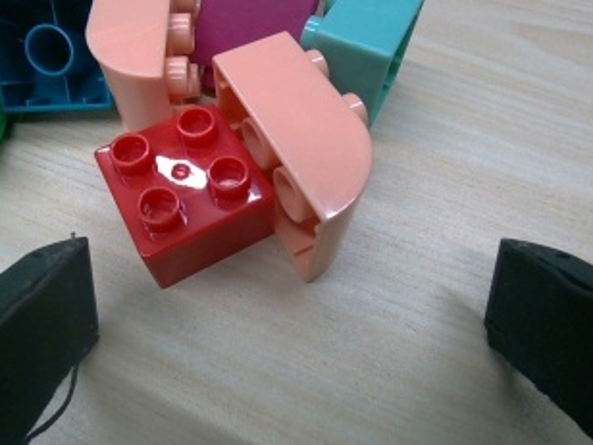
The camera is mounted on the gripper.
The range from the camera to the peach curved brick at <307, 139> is 8 cm.
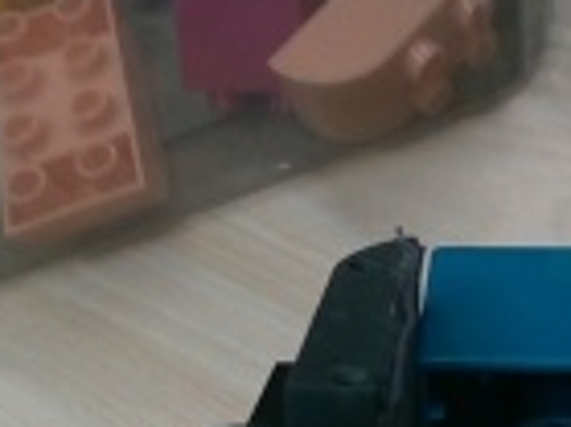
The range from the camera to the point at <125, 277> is 23 cm.
